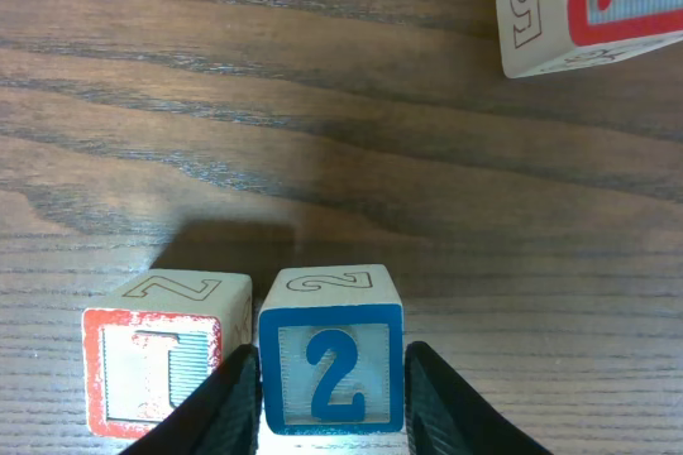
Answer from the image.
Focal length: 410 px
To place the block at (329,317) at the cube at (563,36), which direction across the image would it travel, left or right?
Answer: right
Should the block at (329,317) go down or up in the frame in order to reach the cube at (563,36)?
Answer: up
